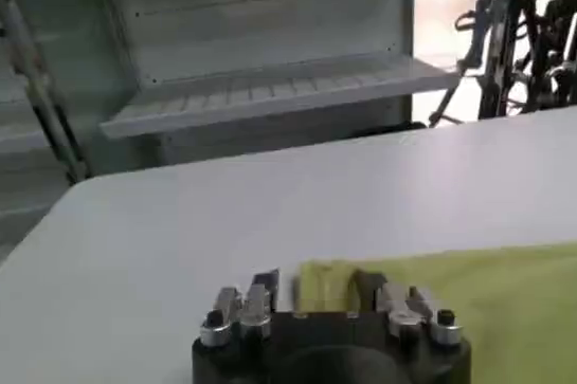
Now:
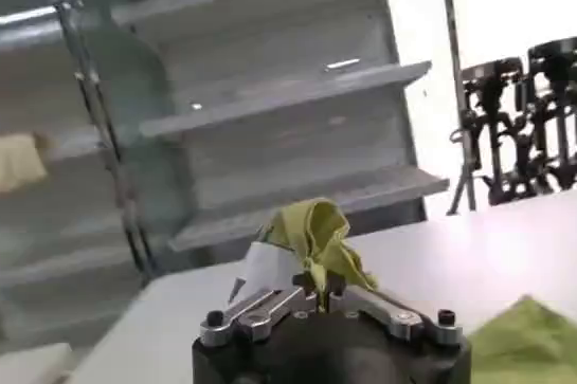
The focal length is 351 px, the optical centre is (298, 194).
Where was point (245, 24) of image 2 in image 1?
out of view
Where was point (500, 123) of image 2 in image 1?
[522, 10]
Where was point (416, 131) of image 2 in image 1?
[417, 11]
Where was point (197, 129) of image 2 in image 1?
out of view
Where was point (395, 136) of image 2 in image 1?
[392, 14]
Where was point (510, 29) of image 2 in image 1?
out of view
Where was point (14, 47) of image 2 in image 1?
out of view
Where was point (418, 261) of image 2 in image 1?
[506, 183]
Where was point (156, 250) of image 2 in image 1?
[81, 134]
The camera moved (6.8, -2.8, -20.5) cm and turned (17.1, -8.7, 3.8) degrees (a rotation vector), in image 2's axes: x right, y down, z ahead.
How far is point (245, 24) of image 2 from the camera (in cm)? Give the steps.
Same point in image 1: out of view, so can't triangulate
Depth by eye ≈ 132.1 cm
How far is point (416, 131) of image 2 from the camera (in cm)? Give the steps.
Same point in image 1: (417, 11)
Lens distortion: small
Without the rotation = (417, 11) rotated by (-17.1, 8.7, -3.8) degrees = (455, 114)
Parallax in x = 455 − 416 = 39 px
Pixels from centre = 455 − 298 = 157 px
Depth = (focal length × move right − pixels from centre × move ahead) ÷ parallax = (351 × 6.8 − 157 × (-20.5)) ÷ 39 = (2386.8 − (-3218.5)) ÷ 39 = 5605.3 ÷ 39 = 143.7 cm
